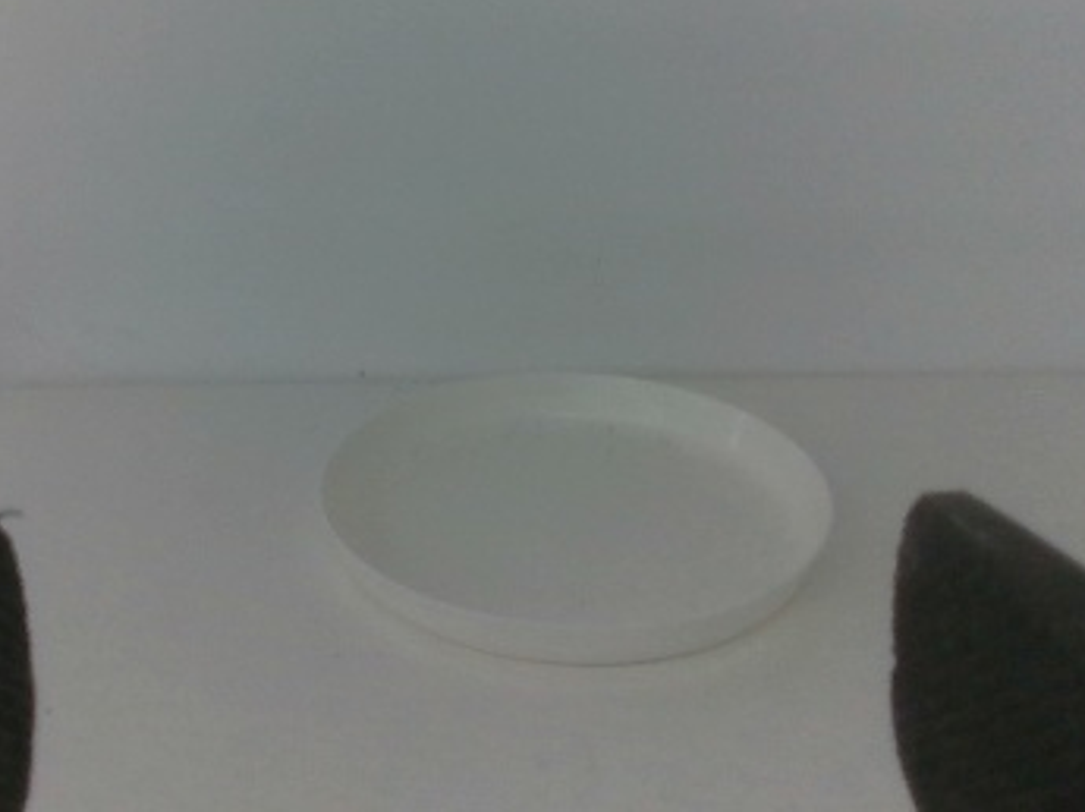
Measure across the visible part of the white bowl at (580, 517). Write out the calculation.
Real span: about 18.0 cm
Edge pixels: (328, 519), (828, 519)
Span in the image = 828 - 328 = 500 px
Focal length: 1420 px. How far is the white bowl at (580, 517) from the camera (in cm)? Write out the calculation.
Distance from the camera = focal length * real span / span in the image = 1420 * 18.0 / 500 = 51.1 cm
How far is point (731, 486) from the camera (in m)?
0.555
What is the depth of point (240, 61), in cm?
61.2
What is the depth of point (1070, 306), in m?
0.647
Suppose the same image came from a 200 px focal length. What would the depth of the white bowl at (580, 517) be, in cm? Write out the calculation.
Distance from the camera = focal length * real span / span in the image = 200 * 18.0 / 500 = 7.2 cm
